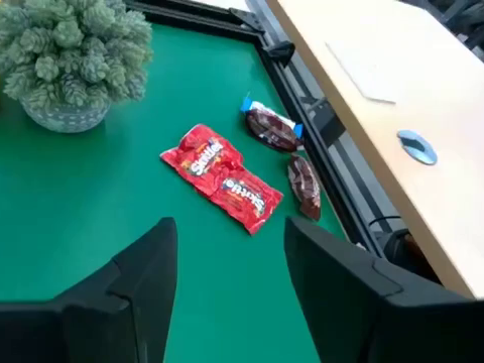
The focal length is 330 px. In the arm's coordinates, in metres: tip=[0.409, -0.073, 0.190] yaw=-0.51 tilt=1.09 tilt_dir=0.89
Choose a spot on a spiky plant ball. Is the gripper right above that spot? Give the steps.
Spiky plant ball: at (69, 50)
Where the gripper would land: (132, 356)
Error right in the image ≈ -0.097 m
Error up in the image ≈ 0.197 m
Image right, in the arm's axes = (cos(yaw), sin(yaw)) = (cos(-0.51), sin(-0.51)) = (0.873, -0.488)
Image up, in the arm's axes = (-sin(yaw), cos(yaw)) = (0.488, 0.873)
Move = error right × image right + error up × image up = -0.097 × (0.873, -0.488) + 0.197 × (0.488, 0.873) = (0.011, 0.219) m
New position = tip + move = (0.409, -0.073) + (0.011, 0.219) = (0.420, 0.146) m
Length of the move = √(0.011² + 0.219²) = 0.219 m
Lined up (within 0.02 m)? 0.219 ≥ 0.02, so no
